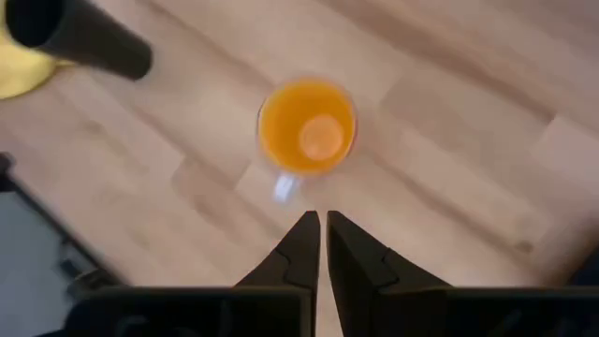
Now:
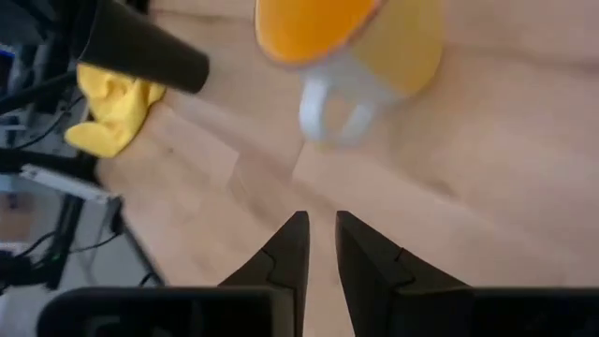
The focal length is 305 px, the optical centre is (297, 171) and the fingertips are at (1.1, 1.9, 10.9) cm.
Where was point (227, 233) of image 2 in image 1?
[170, 219]
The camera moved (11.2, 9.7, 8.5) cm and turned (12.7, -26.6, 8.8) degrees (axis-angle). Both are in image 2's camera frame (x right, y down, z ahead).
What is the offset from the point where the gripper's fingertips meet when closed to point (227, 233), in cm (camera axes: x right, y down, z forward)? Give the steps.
Match in image 1: (170, 219)
Lens distortion: small
Corrected for the turn = (170, 219) rotated by (-12.7, 26.6, -8.8) degrees = (329, 295)
Parallax in x = 329 - 227 = 102 px
Pixels from centre = 329 - 297 = 32 px
Depth = (focal length × move right - pixels from centre × move ahead) / parallax = (305 × 11.2 - 32 × 8.5) / 102 = (3416 - 272) / 102 = 3144 / 102 = 30.8 cm
Right of the camera = (x - centre x) × depth / focal length = (227 - 297) × 30.8 / 305 = -7.1 cm
Down from the camera = (y - centre y) × depth / focal length = (233 - 171) × 30.8 / 305 = 6.3 cm
From the fingertips = (right, down, depth) - fingertips = (-7.1, 6.3, 30.8) - (1.1, 1.9, 10.9) = (-8.2, 4.4, 19.9) cm
Between the fingers? no
